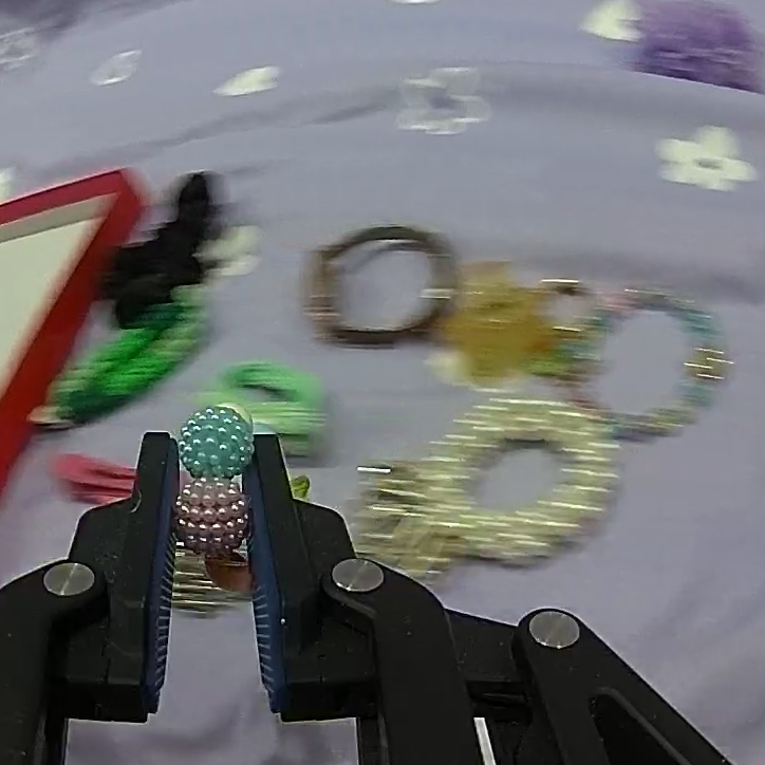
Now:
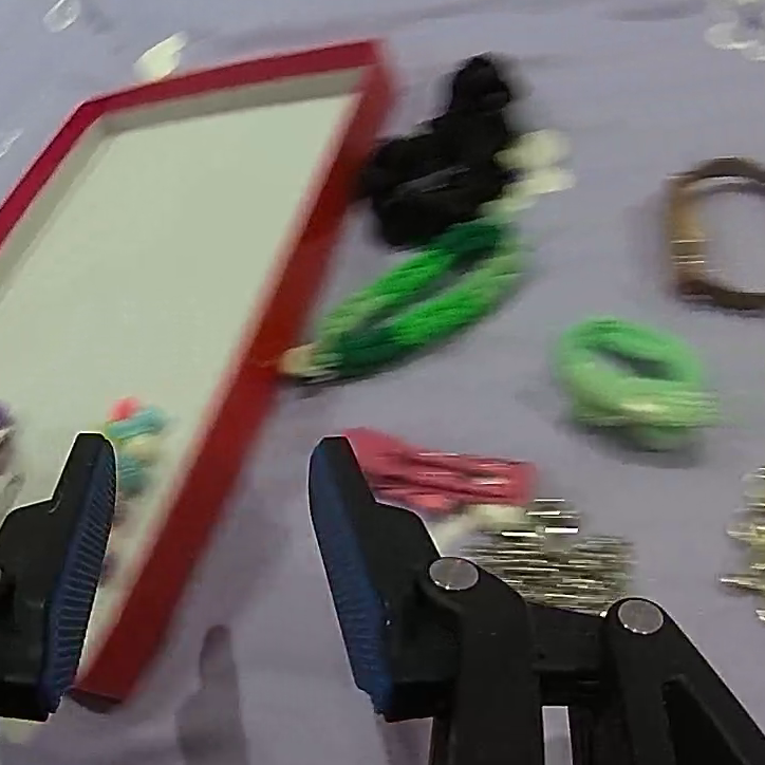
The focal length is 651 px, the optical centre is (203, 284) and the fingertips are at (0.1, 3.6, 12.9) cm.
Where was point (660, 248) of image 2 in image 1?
[313, 305]
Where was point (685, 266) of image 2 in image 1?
[316, 317]
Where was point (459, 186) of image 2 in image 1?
[167, 278]
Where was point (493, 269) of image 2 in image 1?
[179, 337]
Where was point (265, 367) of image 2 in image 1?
[22, 420]
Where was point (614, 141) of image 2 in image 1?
[297, 226]
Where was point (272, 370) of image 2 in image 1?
[26, 422]
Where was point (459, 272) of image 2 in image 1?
[154, 341]
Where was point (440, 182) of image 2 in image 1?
[155, 276]
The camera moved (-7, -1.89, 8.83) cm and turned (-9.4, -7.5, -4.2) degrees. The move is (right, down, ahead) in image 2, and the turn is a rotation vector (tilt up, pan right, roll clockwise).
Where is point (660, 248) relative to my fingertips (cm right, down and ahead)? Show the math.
In image 1: (313, 305)
Lens distortion: too large to triangulate
Depth by eye ≈ 18.2 cm
Right of the camera ≈ 15.6 cm
Down from the camera ≈ -1.2 cm
From the fingertips = (right, down, depth) − fingertips = (15.6, -1.2, 18.2) − (0.1, 3.6, 12.9) = (15.5, -4.8, 5.3) cm
Is that point where the fingertips would close? no
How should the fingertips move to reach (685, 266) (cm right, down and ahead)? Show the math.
In image 1: (316, 317)
Lens distortion: too large to triangulate
Depth by eye ≈ 16.6 cm
Right of the camera ≈ 15.4 cm
Down from the camera ≈ -0.6 cm
From the fingertips = (right, down, depth) − fingertips = (15.4, -0.6, 16.6) − (0.1, 3.6, 12.9) = (15.3, -4.2, 3.7) cm
Is that point where the fingertips would close? no
